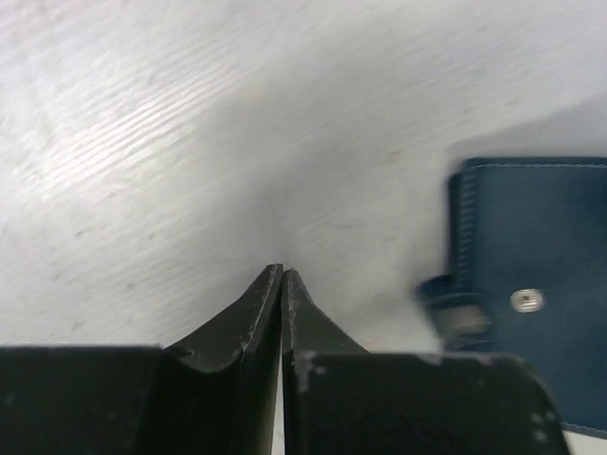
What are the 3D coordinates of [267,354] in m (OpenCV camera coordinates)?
(-0.007, 0.024, 0.076)

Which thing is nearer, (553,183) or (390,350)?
(553,183)

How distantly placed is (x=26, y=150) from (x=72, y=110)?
2.0 cm

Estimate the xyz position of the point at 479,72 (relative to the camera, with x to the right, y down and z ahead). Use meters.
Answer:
(0.064, -0.056, 0.148)

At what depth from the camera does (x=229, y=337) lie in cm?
8.3

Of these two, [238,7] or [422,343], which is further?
[422,343]

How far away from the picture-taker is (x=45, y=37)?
122 millimetres

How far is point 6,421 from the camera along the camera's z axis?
0.097ft

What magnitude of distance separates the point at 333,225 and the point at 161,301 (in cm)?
6.9

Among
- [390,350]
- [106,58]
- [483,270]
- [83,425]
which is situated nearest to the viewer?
[83,425]

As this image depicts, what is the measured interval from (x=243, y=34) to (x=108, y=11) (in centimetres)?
4.2

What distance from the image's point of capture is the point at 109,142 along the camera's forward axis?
0.133 m

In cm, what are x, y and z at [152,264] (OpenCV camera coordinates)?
(-5.4, 1.3, 14.5)

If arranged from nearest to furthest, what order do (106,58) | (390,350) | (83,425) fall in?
1. (83,425)
2. (106,58)
3. (390,350)

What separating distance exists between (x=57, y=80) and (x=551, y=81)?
0.173m

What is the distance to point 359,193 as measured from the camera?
0.498 ft

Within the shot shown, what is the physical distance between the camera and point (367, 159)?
0.489ft

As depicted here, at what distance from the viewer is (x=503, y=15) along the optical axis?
14.5 centimetres

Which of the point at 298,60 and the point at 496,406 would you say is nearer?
the point at 496,406

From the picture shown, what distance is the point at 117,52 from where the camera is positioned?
0.127 meters

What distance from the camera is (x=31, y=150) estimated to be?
5.09 inches

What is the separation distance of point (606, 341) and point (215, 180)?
152mm

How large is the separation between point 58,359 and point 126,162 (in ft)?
0.375
